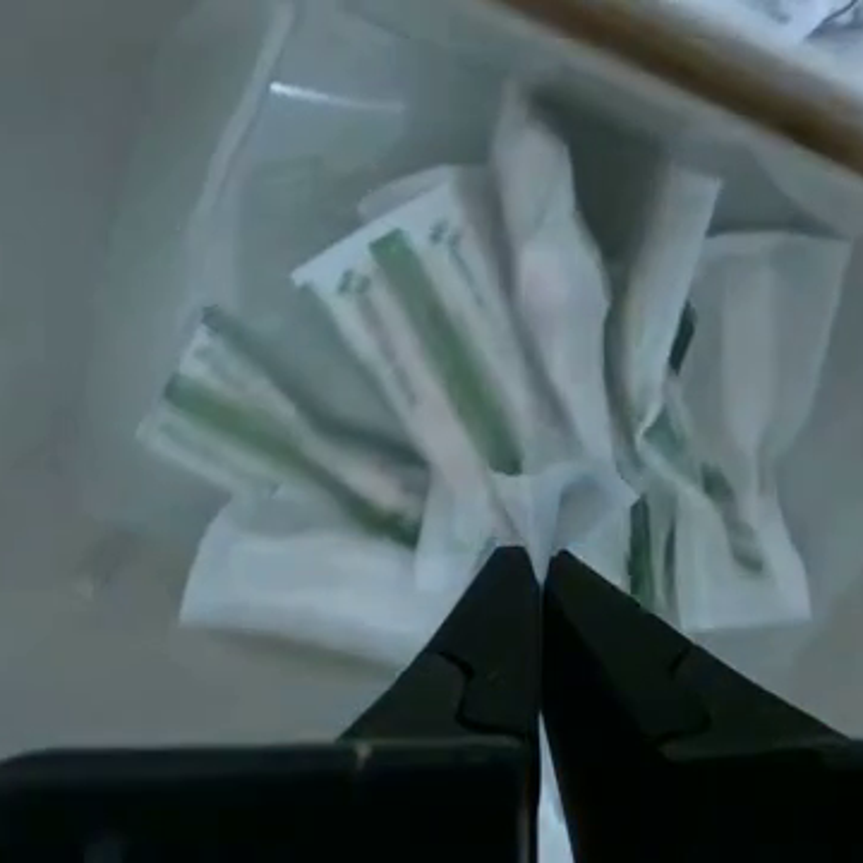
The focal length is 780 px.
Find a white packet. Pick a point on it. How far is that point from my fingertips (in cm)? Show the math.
Where the fingertips would meet: pixel (526, 575), depth ≈ 11.0 cm
White packet: pixel (770, 274), depth ≈ 14.6 cm
Ahead = object depth − fingertip depth = 14.6 − 11.0 = 3.6 cm
Right of the fingertips ≈ 5.0 cm
Down from the fingertips ≈ -5.0 cm
Straight-line distance = √(ahead² + right² + down²) = √(3.6² + 5.0² + (-5.0)²) = 7.9 cm
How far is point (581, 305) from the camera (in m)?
0.135
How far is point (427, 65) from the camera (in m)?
0.135
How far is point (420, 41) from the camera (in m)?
0.133
